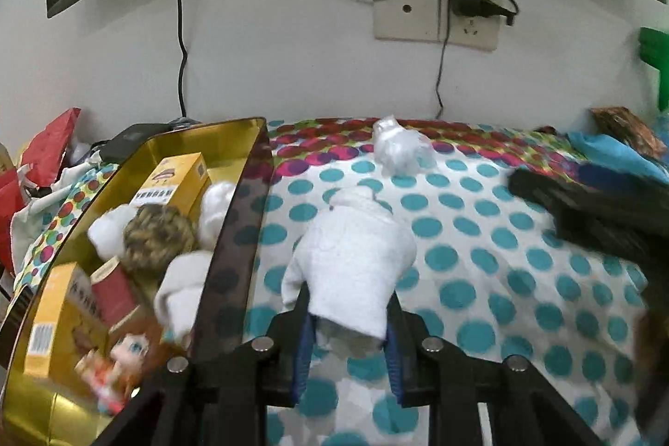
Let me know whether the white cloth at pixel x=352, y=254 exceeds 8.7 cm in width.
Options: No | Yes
No
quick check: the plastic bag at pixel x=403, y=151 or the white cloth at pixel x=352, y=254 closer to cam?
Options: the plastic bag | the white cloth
the white cloth
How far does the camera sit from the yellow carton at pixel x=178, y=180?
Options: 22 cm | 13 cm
22 cm
